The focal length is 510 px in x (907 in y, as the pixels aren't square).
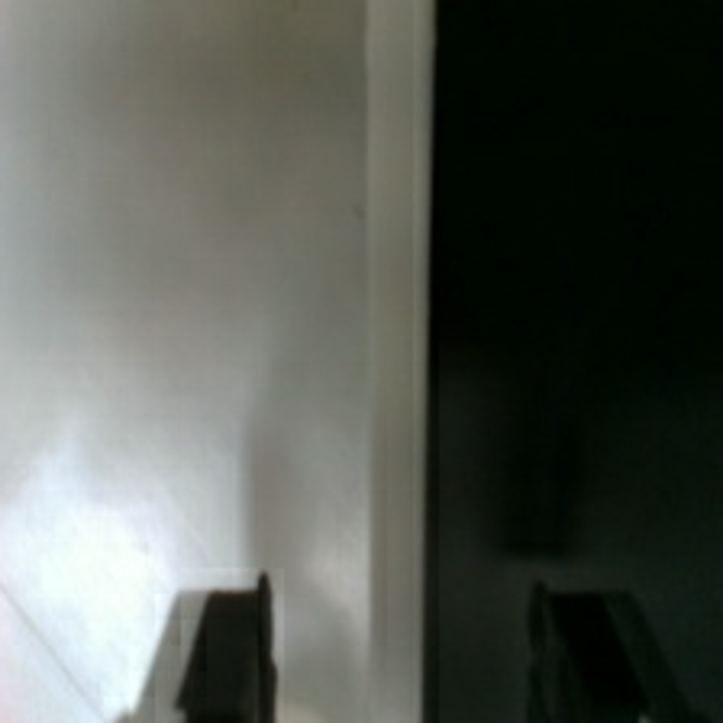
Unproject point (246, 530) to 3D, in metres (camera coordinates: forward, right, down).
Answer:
(0.097, -0.023, 0.019)

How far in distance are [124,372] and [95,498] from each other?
1.7cm

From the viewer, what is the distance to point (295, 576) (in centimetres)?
9.8

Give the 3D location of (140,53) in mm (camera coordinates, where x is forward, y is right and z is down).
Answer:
(82, -36, -27)

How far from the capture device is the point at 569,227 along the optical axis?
0.278 ft

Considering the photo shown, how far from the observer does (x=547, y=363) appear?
0.089 metres

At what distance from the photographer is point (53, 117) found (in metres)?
0.084

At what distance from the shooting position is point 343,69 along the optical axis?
0.080 m

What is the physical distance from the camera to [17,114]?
0.084 meters

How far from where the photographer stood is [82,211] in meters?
0.087

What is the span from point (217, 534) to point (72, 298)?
3.5cm

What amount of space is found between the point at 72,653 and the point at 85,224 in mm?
51

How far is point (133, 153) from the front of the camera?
0.085 metres

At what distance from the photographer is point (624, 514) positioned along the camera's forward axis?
94 mm

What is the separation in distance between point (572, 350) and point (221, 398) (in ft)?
0.205

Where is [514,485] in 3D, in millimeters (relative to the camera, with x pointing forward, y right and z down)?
(94, 27, 13)

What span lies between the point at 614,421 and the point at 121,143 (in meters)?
0.089
